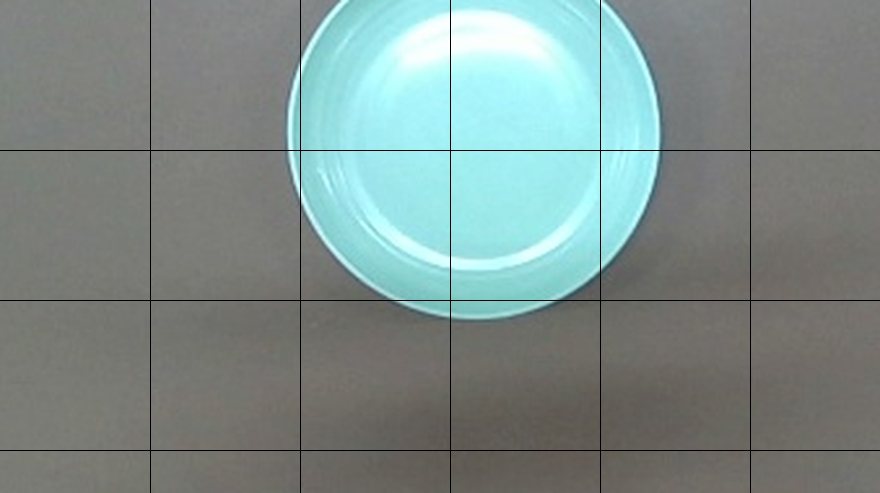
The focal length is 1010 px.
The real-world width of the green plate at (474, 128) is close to 19.8cm.
